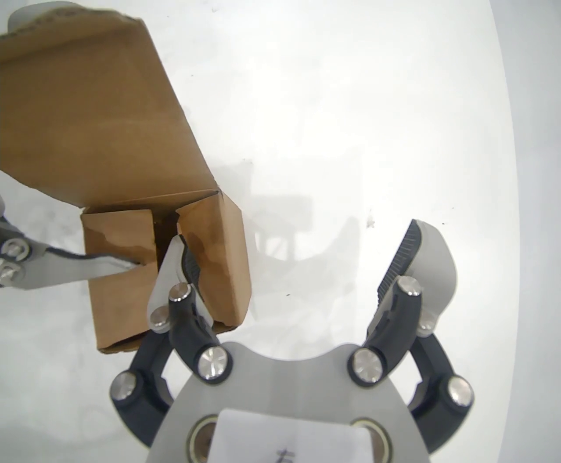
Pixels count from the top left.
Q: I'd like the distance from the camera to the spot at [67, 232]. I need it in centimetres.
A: 18.9 cm
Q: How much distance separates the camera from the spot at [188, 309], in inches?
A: 2.9 in
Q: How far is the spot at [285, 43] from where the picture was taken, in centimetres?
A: 20.0 cm
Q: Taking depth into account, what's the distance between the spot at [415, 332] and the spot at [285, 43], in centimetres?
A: 26.8 cm
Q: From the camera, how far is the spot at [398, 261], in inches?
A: 3.4 in
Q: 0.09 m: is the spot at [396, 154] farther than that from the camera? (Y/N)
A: Y
